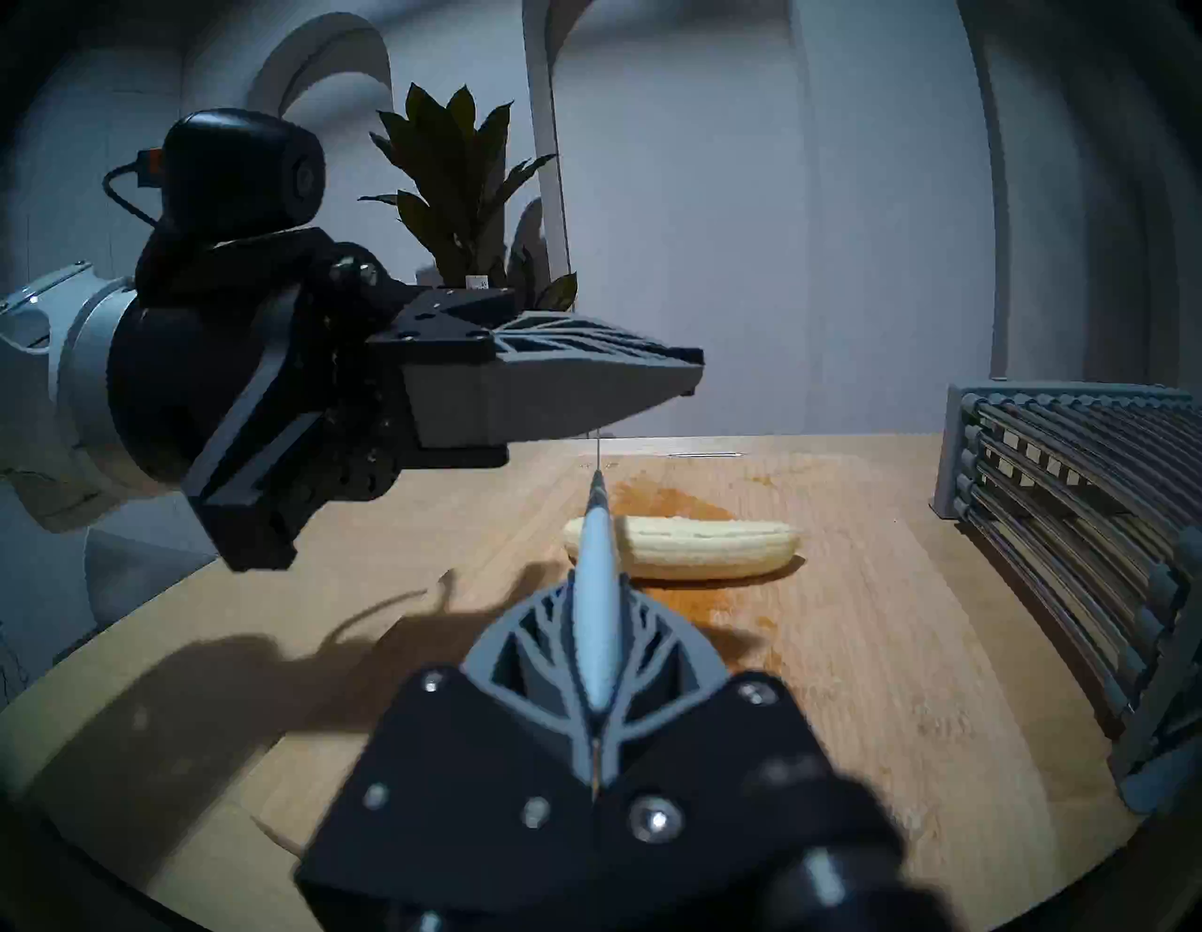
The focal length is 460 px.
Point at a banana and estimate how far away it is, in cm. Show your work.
Pixel: (657, 548)
Opposite edges: (705, 579), (706, 521)
Apparent span = sqrt((706 - 705)^2 + (579 - 521)^2) = 58 px
Real span ≈ 2.7 cm
Depth = focal length * real span / apparent span = 460 * 2.7 / 58 = 21.4 cm
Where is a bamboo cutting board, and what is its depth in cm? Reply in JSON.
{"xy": [861, 626], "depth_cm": 17.9}
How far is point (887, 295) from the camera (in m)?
1.18
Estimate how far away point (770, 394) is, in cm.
153.8
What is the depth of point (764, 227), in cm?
137.1
